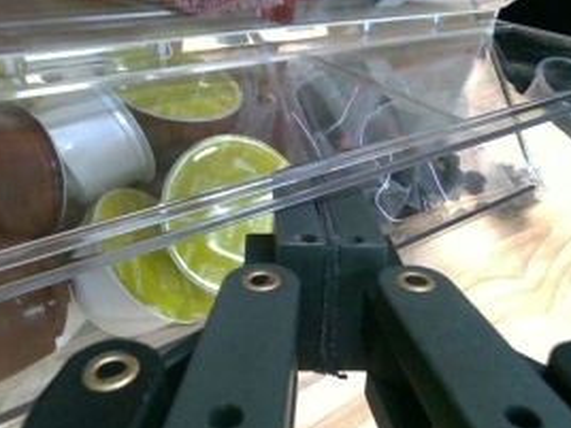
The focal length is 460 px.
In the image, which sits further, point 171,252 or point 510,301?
point 510,301

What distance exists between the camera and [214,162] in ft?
0.50

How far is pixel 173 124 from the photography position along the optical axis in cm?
16.6

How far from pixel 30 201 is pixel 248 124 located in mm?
82

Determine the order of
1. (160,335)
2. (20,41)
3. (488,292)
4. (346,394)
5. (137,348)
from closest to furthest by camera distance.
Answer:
(137,348)
(20,41)
(160,335)
(346,394)
(488,292)

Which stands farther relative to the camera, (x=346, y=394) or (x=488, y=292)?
(x=488, y=292)

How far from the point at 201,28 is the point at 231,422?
117 millimetres

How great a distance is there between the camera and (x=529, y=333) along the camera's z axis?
0.900 ft

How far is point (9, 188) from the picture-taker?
5.72 inches

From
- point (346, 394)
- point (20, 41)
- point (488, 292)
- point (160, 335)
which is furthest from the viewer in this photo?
point (488, 292)

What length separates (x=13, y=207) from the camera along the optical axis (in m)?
0.15

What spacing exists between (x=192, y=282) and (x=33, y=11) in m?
0.09

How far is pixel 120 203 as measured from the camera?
15.8cm

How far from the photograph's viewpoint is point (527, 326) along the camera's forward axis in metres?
0.28

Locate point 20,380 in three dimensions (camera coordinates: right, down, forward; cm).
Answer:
(-7.2, 4.5, 12.4)

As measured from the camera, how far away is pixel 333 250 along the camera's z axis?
3.44 inches

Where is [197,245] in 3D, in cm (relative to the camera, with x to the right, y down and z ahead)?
(-2.8, 1.0, 14.7)

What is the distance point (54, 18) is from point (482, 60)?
0.20 m

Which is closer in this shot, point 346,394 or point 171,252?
point 171,252

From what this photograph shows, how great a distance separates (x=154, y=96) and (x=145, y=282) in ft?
0.23

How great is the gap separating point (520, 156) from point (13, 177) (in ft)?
0.74

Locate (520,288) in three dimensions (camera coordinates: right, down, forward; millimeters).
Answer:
(150, 48, 294)

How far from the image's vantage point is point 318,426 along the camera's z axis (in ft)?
0.69
